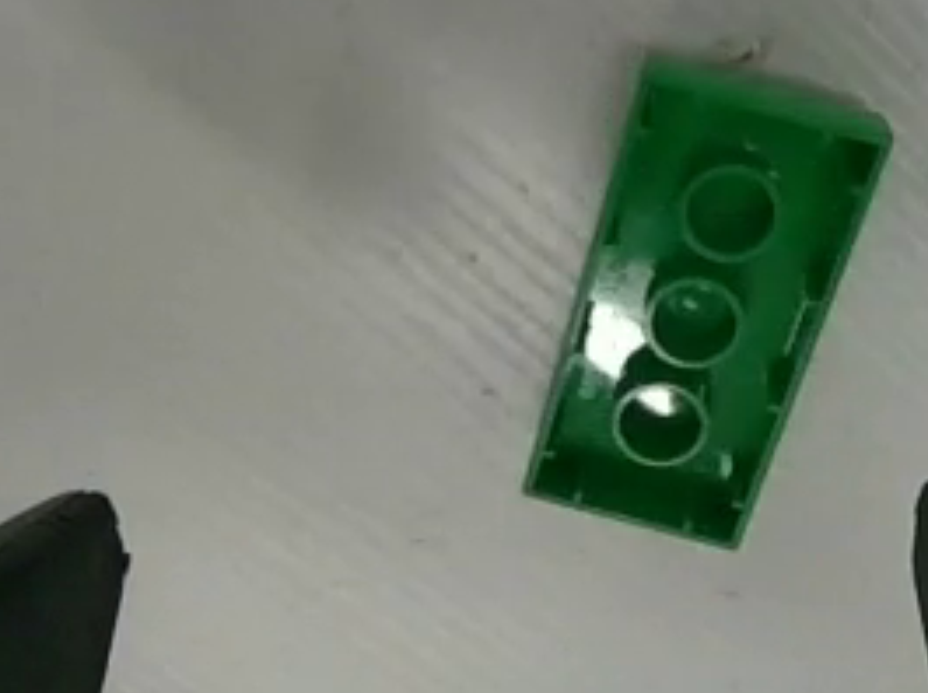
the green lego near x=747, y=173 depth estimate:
17.1 cm
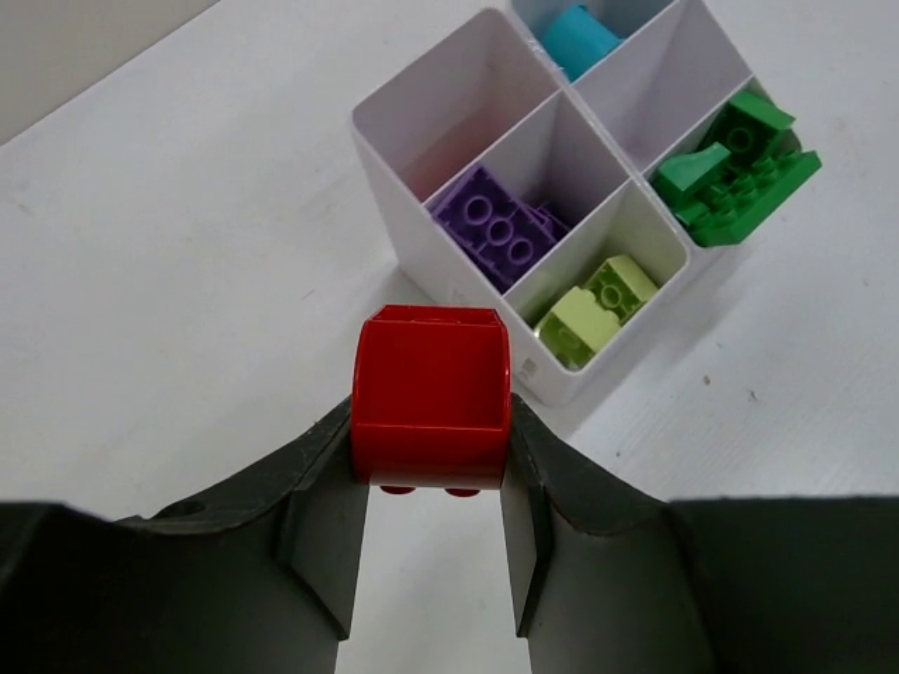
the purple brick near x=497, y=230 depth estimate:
26.4 cm
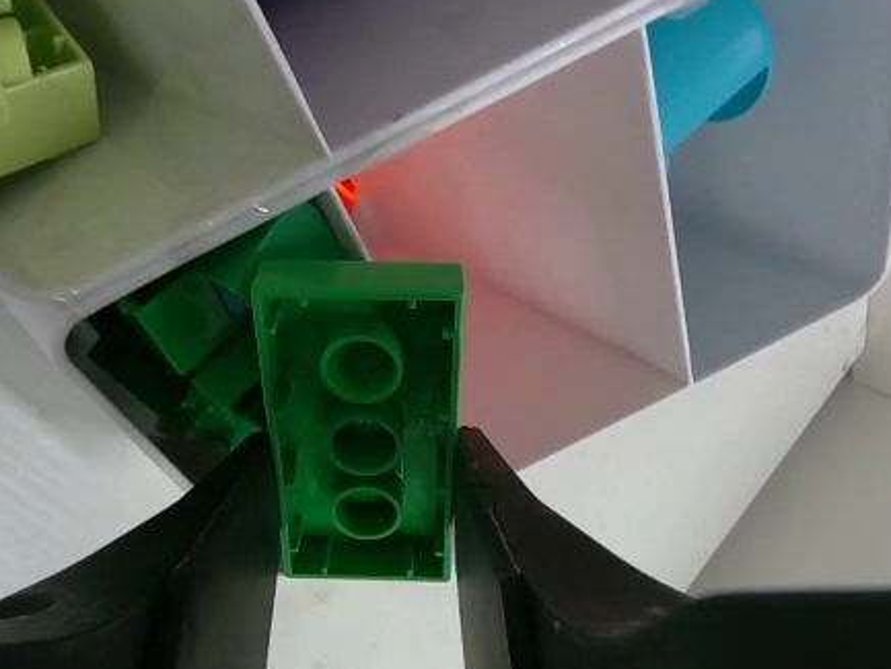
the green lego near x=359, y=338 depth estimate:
12.0 cm
